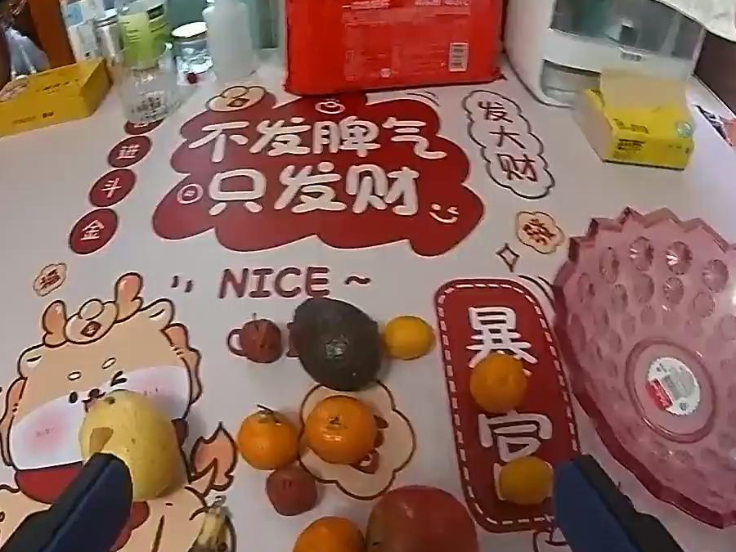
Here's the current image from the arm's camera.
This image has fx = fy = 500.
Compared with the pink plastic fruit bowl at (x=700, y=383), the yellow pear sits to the left in the photo.
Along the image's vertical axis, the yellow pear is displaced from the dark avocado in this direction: down.
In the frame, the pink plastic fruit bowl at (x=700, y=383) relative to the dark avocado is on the right.
